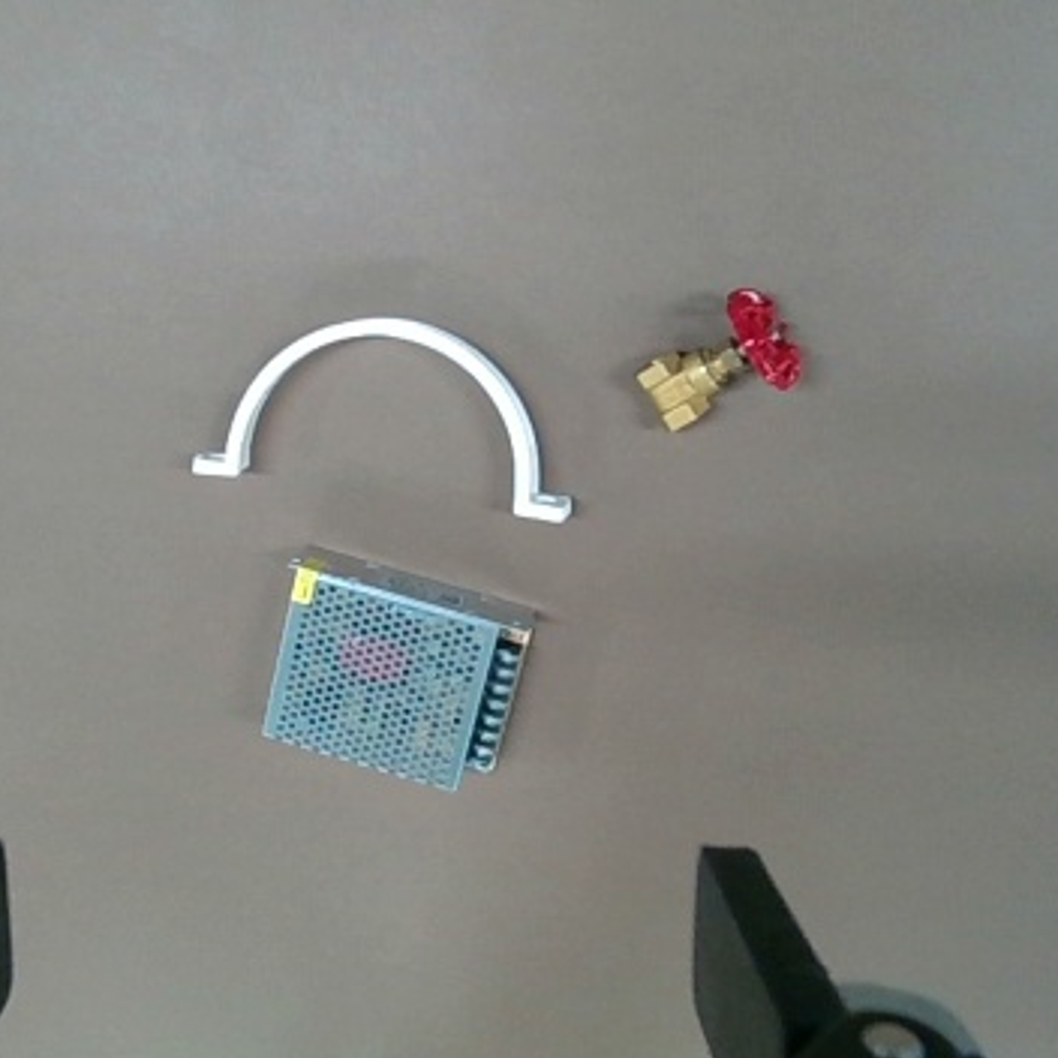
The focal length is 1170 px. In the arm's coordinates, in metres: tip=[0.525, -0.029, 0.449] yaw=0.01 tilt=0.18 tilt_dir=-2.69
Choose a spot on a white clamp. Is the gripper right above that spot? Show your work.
White clamp: at (539, 503)
Going straight down, the gripper lands at: (551, 444)
Error right in the image ≈ -0.004 m
Error up in the image ≈ -0.027 m
Image right, in the arm's axes = (cos(yaw), sin(yaw)) = (cos(0.01), sin(0.01)) = (1.000, 0.010)
Image up, in the arm's axes = (-sin(yaw), cos(yaw)) = (-0.010, 1.000)
Move = error right × image right + error up × image up = -0.004 × (1.000, 0.010) + (-0.027) × (-0.010, 1.000) = (-0.004, -0.027) m
Target = tip + move = (0.525, -0.029) + (-0.004, -0.027) = (0.521, -0.056) m
Length of the move = √((-0.004)² + (-0.027)²) = 0.027 m
Lined up (within 0.02 m)? 0.027 ≥ 0.02, so no
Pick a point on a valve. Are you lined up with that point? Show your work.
Valve: at (686, 383)
Going straight down, the gripper lands at: (551, 444)
Error right in the image ≈ 0.067 m
Error up in the image ≈ 0.034 m
Image right, in the arm's axes = (cos(yaw), sin(yaw)) = (cos(0.01), sin(0.01)) = (1.000, 0.010)
Image up, in the arm's axes = (-sin(yaw), cos(yaw)) = (-0.010, 1.000)
Move = error right × image right + error up × image up = 0.067 × (1.000, 0.010) + 0.034 × (-0.010, 1.000) = (0.067, 0.035) m
Target = tip + move = (0.525, -0.029) + (0.067, 0.035) = (0.592, 0.006) m
Length of the move = √(0.067² + 0.035²) = 0.076 m
Lined up (within 0.02 m)? 0.076 ≥ 0.02, so no
